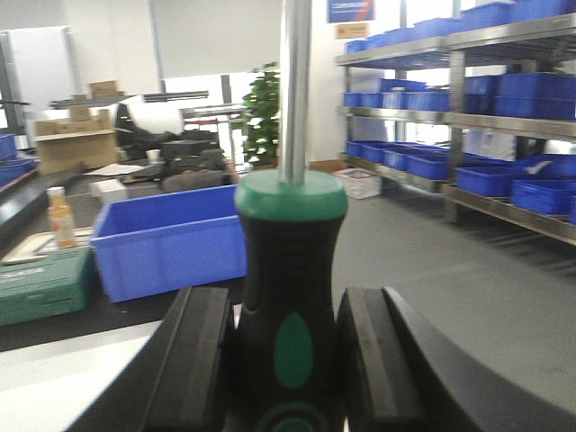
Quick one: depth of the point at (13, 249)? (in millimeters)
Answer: 1515 mm
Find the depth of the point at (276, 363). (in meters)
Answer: 0.083 m
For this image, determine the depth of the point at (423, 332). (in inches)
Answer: 3.6 in
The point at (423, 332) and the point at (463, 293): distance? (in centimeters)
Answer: 256.1 cm
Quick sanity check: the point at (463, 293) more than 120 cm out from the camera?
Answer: Yes
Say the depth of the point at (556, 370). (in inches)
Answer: 70.7 in
